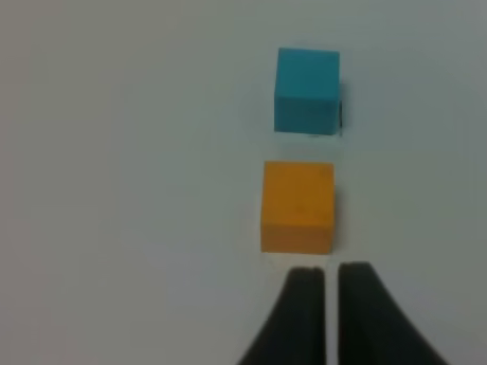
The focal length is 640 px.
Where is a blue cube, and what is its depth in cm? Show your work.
Location: (308, 90)
Edges: (307, 50), (307, 133)
Size in pixels = 133 − 50 = 83 px
Actual size ≈ 5.5 cm
Distance from the camera = focal length × actual size / size in pixels = 640 × 5.5 / 83 = 42.4 cm
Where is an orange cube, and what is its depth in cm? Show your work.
Location: (299, 205)
Edges: (296, 252), (300, 162)
Size in pixels = √((300 − 296)² + (252 − 162)²) = 90 px
Actual size ≈ 5.2 cm
Distance from the camera = focal length × actual size / size in pixels = 640 × 5.2 / 90 = 37.0 cm
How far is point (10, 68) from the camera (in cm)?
45.2
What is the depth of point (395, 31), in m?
0.490
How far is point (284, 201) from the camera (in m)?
0.358
